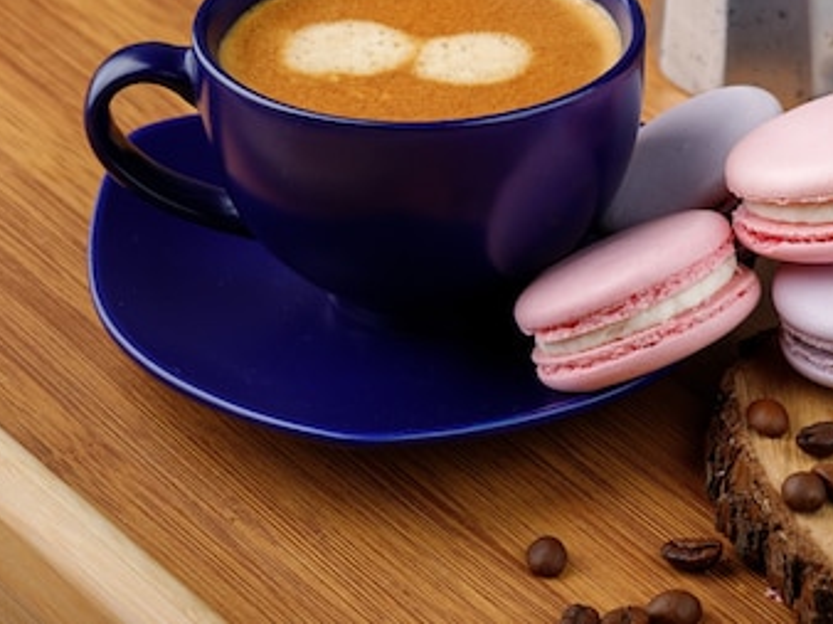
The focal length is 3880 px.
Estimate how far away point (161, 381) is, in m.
0.741
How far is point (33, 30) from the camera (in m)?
0.889
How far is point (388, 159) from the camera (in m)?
0.717
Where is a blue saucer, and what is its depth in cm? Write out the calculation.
Pixel: (292, 334)
Edge pixels: (89, 245), (612, 398)
Size in pixels = √((612 − 89)² + (398 − 245)²) = 545 px
Real size ≈ 10.6 cm
Depth = focal length × real size / size in pixels = 3880 × 10.6 / 545 = 75.5 cm
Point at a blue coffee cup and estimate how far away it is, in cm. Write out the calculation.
Pixel: (385, 168)
Edge pixels: (89, 134), (632, 149)
Size in pixels = √((632 − 89)² + (149 − 134)²) = 543 px
Real size ≈ 10.2 cm
Depth = focal length × real size / size in pixels = 3880 × 10.2 / 543 = 72.9 cm
